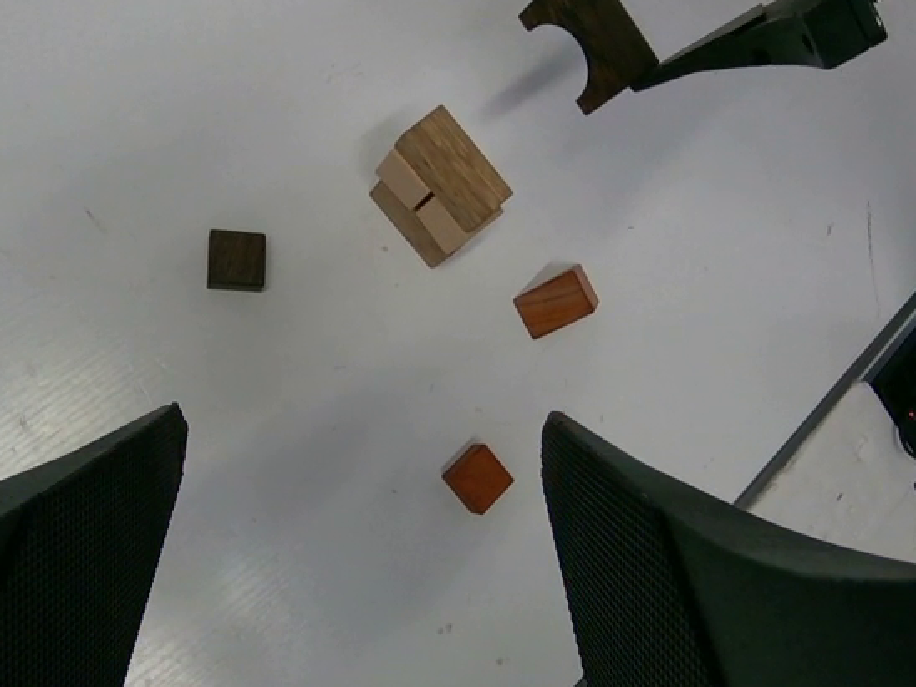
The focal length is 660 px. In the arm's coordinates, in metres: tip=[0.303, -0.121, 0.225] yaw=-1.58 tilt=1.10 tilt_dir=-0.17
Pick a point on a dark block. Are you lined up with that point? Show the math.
Dark block: at (238, 254)
Going straight down, the gripper lands at: (256, 449)
Offset right in the image ~ -0.017 m
Offset up in the image ~ 0.102 m
Image right, in the arm's axes = (cos(yaw), sin(yaw)) = (cos(-1.58), sin(-1.58)) = (-0.009, -1.000)
Image up, in the arm's axes = (-sin(yaw), cos(yaw)) = (1.000, -0.009)
Move = offset right * image right + offset up * image up = -0.017 * (-0.009, -1.000) + 0.102 * (1.000, -0.009) = (0.102, 0.016) m
Goal = tip + move = (0.303, -0.121) + (0.102, 0.016) = (0.405, -0.105) m
Distance to move = sqrt(0.102**2 + 0.016**2) = 0.103 m
Lined up (within 0.02 m)? 0.103 >= 0.02, so no
